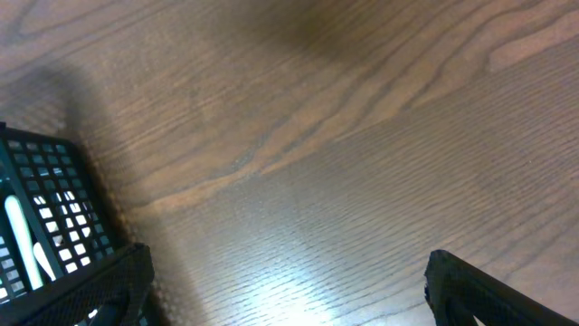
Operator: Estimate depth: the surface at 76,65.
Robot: About 0.302 m.
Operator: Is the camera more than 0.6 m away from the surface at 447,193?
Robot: Nope.
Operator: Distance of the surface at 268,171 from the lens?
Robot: About 0.279 m.
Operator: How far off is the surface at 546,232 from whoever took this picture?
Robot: About 0.250 m.
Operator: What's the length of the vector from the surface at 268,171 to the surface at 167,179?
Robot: About 0.102 m.
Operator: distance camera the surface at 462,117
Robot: About 0.257 m.
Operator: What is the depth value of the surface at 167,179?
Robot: About 0.291 m.
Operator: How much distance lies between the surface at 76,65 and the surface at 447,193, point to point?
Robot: About 0.385 m.
